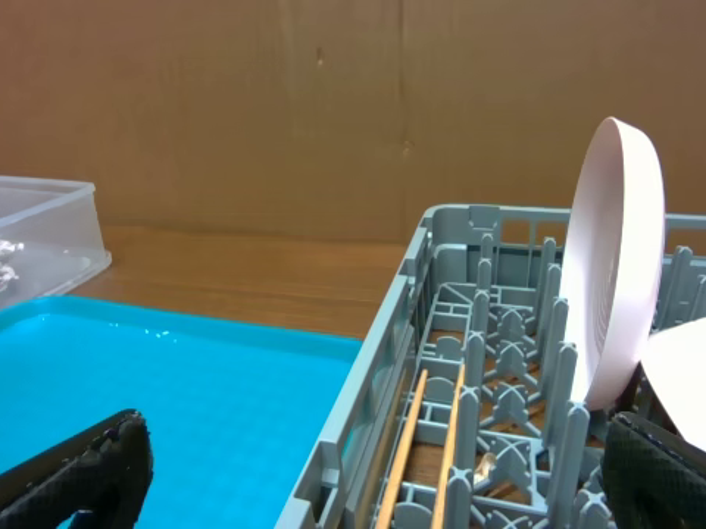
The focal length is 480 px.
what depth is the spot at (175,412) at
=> Around 37.1 centimetres.
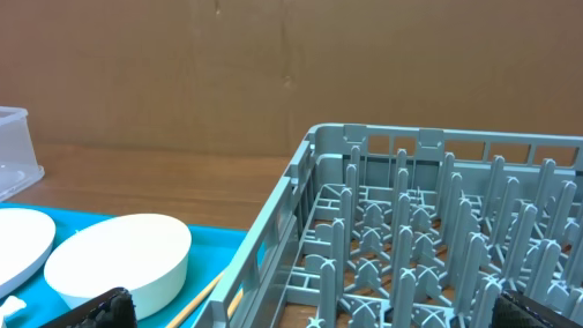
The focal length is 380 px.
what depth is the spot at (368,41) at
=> Around 55.1 centimetres.
